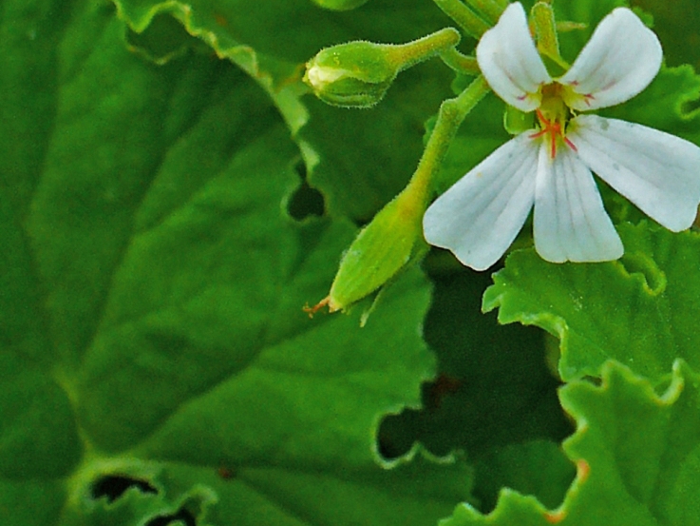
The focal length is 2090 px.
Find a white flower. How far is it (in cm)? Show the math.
Pixel: (570, 150)
Edge pixels: (463, 263), (659, 46)
Span in the image = √((659 − 463)² + (263 − 46)²) = 292 px
Actual span ≈ 2.2 cm
Depth = focal length × actual span ÷ span in the image = 2090 × 2.2 ÷ 292 = 15.7 cm
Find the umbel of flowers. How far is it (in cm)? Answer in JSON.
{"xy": [470, 5], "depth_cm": 17.1}
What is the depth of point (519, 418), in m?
0.228
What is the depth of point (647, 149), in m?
0.160
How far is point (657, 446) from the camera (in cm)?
16.1
